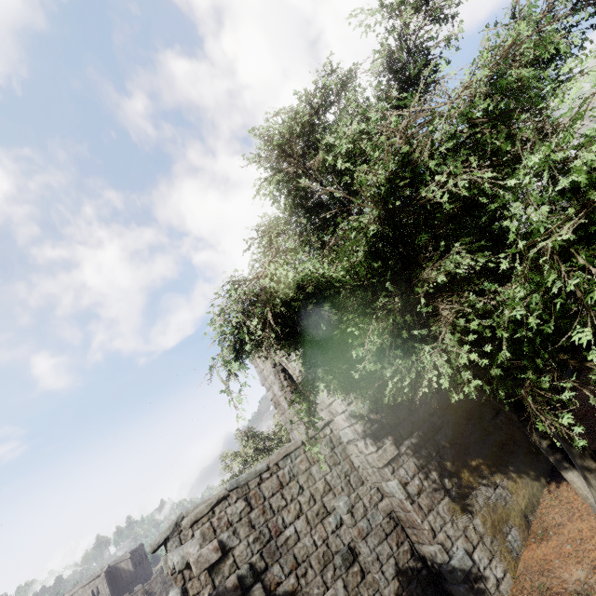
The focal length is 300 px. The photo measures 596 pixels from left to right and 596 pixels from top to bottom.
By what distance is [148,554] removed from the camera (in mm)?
66500

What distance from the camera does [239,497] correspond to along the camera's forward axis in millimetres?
8000

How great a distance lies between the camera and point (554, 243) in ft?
9.51

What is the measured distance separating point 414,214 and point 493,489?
8976 millimetres

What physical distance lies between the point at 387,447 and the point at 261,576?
445cm

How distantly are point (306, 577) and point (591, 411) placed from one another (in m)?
10.8

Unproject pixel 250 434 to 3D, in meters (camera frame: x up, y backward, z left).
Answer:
(-8.86, -19.34, 3.05)

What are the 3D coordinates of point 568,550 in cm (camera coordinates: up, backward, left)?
(-608, -717, -651)

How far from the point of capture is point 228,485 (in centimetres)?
807

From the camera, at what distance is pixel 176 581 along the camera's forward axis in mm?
9062

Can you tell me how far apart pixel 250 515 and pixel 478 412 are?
7877 mm

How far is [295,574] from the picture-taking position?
7.45 metres

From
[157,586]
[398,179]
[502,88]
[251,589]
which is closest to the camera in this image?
[502,88]

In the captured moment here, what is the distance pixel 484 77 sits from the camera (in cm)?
305

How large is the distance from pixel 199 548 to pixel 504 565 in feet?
25.5

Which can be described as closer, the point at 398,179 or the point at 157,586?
the point at 398,179

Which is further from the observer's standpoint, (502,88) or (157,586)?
(157,586)

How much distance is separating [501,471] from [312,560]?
6.17m

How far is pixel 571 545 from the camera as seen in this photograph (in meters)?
7.23

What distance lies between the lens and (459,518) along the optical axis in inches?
316

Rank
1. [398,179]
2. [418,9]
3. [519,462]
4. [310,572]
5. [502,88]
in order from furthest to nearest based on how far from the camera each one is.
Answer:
1. [519,462]
2. [310,572]
3. [418,9]
4. [398,179]
5. [502,88]

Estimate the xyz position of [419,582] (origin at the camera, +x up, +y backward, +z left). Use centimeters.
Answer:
(-742, -777, -317)
